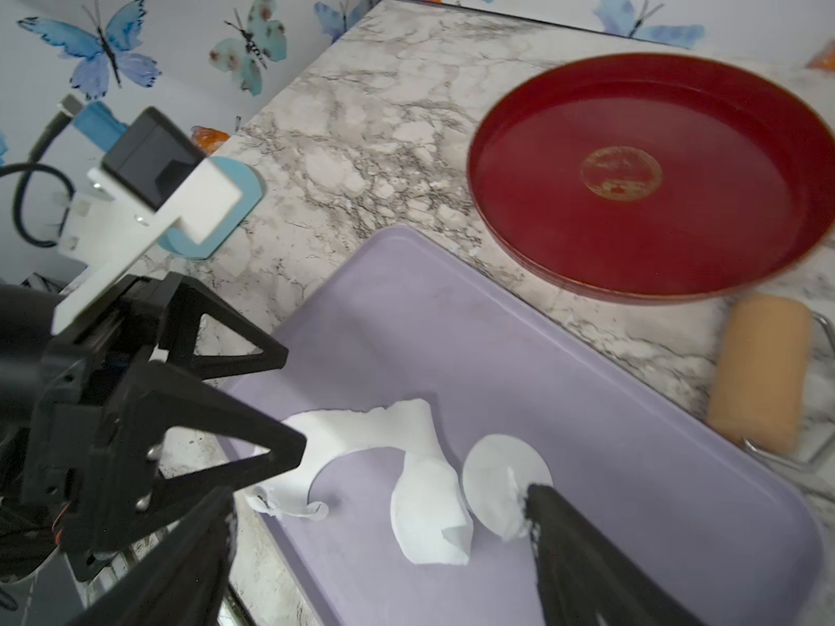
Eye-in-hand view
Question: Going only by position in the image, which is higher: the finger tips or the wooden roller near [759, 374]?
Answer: The wooden roller near [759, 374] is higher in the image.

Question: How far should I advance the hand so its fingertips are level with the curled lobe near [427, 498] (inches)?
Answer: 4.5 in or so.

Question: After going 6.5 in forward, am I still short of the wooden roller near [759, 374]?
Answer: no

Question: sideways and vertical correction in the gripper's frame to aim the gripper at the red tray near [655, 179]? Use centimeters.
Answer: Move 27.5 cm right and 4.3 cm up.

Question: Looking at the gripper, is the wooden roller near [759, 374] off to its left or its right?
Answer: From what I can see, right.

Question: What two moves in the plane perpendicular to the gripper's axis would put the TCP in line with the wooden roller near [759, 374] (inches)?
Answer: Shift 9.7 in right and 1.8 in down.

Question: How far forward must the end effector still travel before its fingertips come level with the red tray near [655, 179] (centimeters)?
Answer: Around 30.2 cm to go.

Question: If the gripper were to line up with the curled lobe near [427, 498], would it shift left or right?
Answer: My answer: right.

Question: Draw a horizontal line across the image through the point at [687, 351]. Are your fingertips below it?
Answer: Yes.

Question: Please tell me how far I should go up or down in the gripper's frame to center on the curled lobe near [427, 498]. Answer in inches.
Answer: Move the gripper 5.9 in down.

